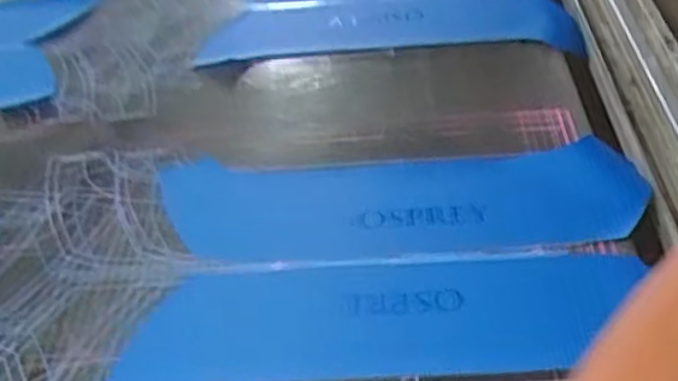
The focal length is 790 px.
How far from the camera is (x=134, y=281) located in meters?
0.707

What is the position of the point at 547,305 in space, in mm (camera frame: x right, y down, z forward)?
(180, 99, 680)

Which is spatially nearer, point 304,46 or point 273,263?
point 273,263

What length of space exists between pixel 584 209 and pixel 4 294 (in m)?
0.528

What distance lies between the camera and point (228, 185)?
0.782 metres

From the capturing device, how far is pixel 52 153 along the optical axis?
32.67 inches

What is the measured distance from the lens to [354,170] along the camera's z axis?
2.584 feet

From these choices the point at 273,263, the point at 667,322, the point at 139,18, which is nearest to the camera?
the point at 667,322

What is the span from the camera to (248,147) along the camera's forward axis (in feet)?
2.694

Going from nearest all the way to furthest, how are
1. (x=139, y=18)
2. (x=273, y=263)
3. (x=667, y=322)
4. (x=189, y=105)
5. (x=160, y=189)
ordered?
(x=667, y=322)
(x=273, y=263)
(x=160, y=189)
(x=189, y=105)
(x=139, y=18)

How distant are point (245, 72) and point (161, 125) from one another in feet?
0.392

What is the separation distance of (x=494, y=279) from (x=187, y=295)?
10.67 inches

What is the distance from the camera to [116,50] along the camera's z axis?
954mm

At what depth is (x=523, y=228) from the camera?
0.712 meters

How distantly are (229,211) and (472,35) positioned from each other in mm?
388

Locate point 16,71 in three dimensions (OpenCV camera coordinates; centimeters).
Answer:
(-39.7, -14.6, 97.3)

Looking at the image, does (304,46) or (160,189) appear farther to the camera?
(304,46)

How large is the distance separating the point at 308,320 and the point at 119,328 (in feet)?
0.526

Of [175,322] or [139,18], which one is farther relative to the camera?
[139,18]

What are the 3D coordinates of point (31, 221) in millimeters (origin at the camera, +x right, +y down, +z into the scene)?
(-296, 30, 763)

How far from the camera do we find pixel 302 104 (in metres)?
0.871

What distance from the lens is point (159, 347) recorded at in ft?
2.177

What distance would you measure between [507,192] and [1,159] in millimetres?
519
